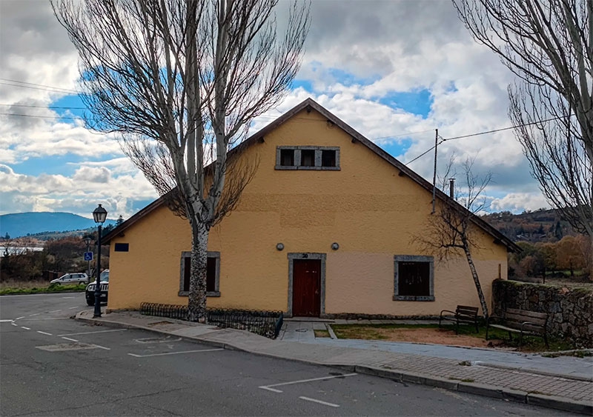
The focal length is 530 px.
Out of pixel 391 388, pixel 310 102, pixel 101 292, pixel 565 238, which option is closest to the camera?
pixel 391 388

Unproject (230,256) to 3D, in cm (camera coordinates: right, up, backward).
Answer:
(-240, -176, -1919)

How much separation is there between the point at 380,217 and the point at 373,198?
0.73 meters

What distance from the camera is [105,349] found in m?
12.2

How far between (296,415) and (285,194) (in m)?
13.0

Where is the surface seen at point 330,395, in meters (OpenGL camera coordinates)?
(0.52, -2.87, -8.03)

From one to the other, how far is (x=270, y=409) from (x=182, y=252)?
12905 mm

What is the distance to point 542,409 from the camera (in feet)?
24.4

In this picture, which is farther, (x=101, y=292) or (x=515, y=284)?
(x=101, y=292)

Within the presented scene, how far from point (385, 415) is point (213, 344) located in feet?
22.9

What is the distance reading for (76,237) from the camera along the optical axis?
69.9 metres

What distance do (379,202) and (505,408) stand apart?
481 inches

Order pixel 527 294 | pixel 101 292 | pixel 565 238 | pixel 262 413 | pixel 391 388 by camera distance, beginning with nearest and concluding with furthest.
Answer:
pixel 262 413 < pixel 391 388 < pixel 527 294 < pixel 101 292 < pixel 565 238

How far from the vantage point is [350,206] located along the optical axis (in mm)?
19312

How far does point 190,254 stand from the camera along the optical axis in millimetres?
19250

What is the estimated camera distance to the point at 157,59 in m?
15.8

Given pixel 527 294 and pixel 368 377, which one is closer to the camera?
pixel 368 377

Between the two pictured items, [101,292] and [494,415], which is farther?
[101,292]

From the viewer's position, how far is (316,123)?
19688mm

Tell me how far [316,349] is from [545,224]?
39.1 m

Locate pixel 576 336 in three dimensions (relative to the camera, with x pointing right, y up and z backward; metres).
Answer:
(6.86, -3.14, -12.87)

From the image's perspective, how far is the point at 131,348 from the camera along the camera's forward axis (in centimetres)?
1244

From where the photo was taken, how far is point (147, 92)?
15656mm
